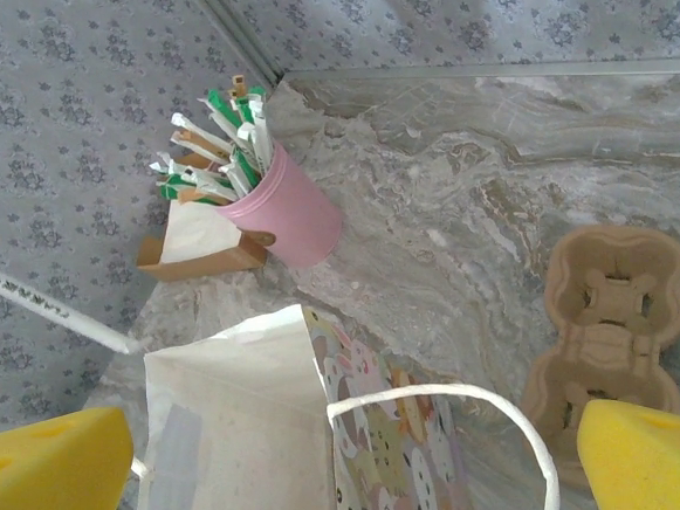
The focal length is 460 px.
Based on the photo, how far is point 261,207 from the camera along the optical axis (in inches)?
20.03

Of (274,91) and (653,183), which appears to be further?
(274,91)

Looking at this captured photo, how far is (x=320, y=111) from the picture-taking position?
762mm

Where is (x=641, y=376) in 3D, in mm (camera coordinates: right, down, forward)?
(229, 92, 338)

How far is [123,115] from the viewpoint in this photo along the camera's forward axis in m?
0.719

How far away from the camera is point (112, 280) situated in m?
0.762

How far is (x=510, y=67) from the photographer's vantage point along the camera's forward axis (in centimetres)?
61.1

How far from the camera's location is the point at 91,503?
0.272ft

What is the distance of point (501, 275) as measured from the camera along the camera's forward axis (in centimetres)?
47.9

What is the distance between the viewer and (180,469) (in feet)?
0.872

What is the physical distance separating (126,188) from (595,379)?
70.6 centimetres

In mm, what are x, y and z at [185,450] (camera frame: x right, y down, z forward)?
(-92, 117, 274)

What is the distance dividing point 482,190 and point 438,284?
5.09 inches

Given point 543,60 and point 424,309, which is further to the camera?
point 543,60

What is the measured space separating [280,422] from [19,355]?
0.515 meters

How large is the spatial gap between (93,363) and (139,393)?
168mm

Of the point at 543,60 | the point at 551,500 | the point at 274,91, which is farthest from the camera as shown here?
the point at 274,91

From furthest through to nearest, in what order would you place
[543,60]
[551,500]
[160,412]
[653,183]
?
[543,60] > [653,183] > [160,412] > [551,500]

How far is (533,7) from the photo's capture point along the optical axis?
54.1cm

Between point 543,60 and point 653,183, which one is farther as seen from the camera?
point 543,60

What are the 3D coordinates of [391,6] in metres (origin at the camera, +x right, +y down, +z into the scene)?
(0.073, -0.352, 0.639)

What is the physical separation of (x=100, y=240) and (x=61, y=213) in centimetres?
7.2

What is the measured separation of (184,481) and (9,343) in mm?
552
